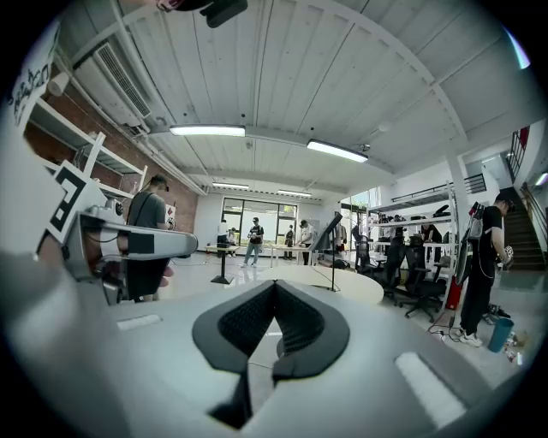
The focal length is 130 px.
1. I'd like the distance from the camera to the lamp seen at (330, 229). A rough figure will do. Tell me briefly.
About 0.7 m.
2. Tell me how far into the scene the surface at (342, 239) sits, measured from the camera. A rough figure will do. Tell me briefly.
It's 4.5 m away.
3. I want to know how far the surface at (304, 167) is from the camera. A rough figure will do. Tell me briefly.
I'd estimate 2.7 m.
